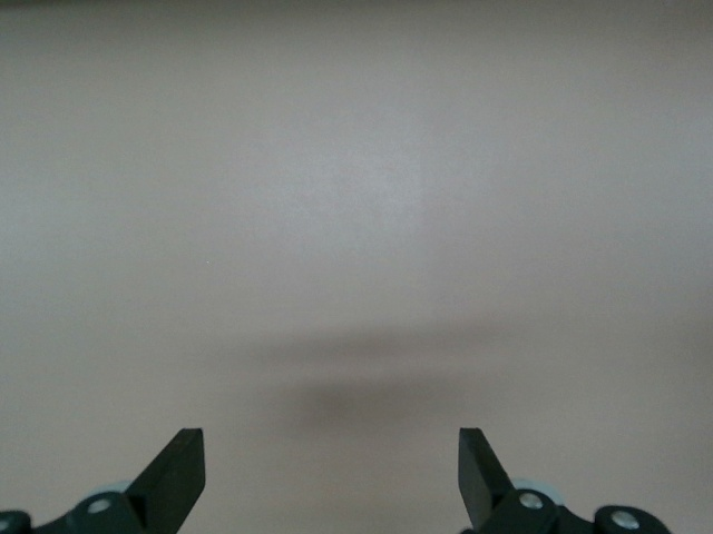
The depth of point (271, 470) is 551 mm.
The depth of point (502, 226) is 526 mm.
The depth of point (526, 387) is 538 mm.
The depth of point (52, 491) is 557 mm.
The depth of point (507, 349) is 536 mm.
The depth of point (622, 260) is 526 mm.
